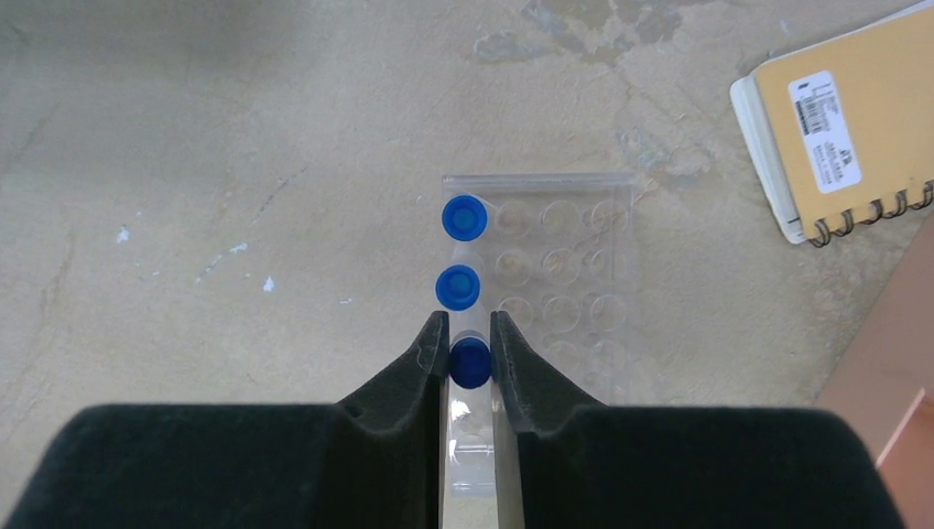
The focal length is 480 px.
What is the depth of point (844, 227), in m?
0.21
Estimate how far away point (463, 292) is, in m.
0.14
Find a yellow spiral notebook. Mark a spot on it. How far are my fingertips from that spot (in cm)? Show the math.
Where the fingertips would meet: pixel (470, 321), depth ≈ 15.0 cm
Yellow spiral notebook: pixel (835, 101), depth ≈ 20.5 cm
Ahead = object depth - fingertip depth = 20.5 - 15.0 = 5.5 cm
Right of the fingertips ≈ 15.7 cm
Down from the fingertips ≈ -8.9 cm
Total distance = √(ahead² + right² + down²) = √(5.5² + 15.7² + (-8.9)²) = 18.9 cm
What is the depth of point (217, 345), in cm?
22.7
